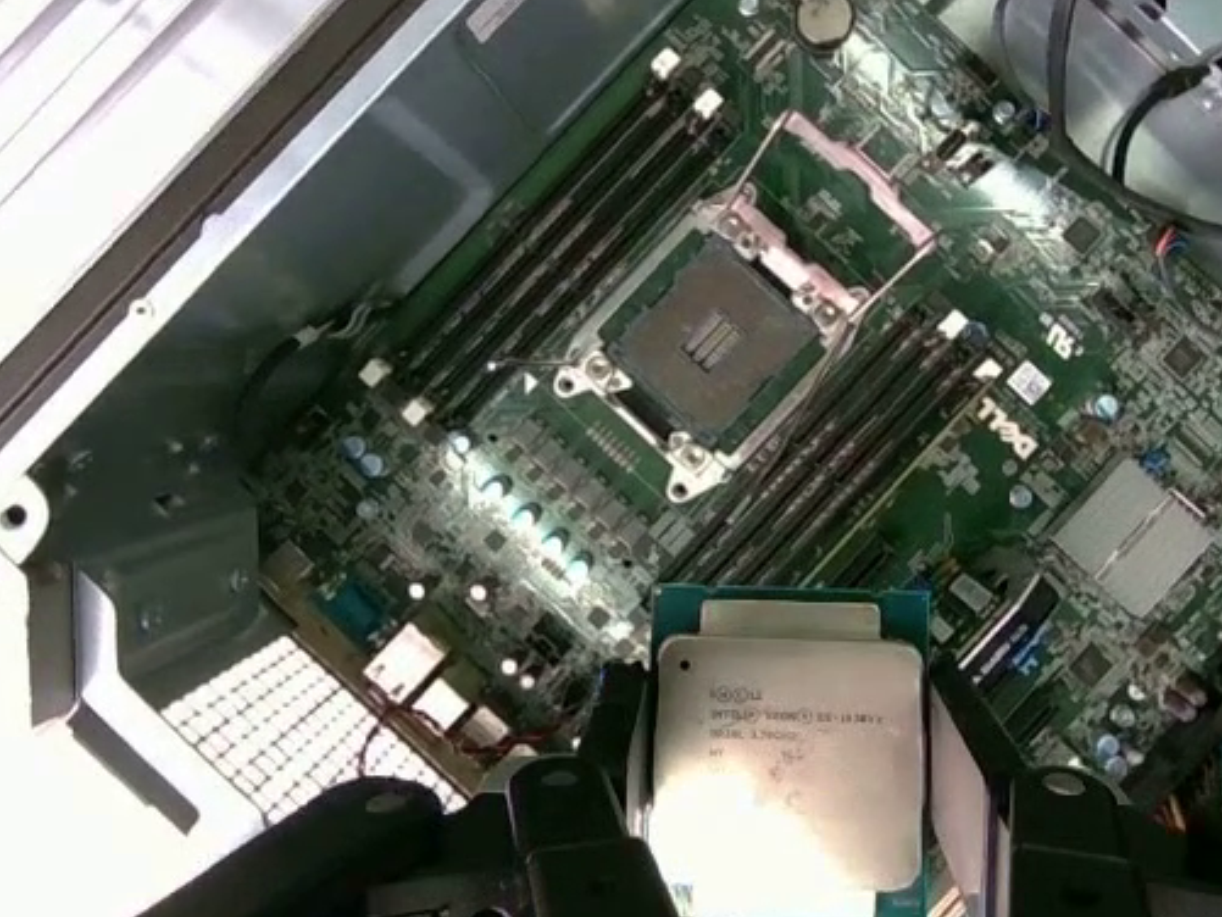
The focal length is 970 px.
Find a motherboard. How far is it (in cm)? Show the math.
Pixel: (798, 323)
Opposite edges: (499, 203), (1102, 772)
Apparent span = sqrt((1102 - 499)^2 + (772 - 203)^2) = 829 px
Real span ≈ 29.9 cm
Depth = focal length * real span / apparent span = 970 * 29.9 / 829 = 35.0 cm
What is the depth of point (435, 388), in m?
0.342
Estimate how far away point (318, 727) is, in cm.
27.9
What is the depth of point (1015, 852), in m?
0.095
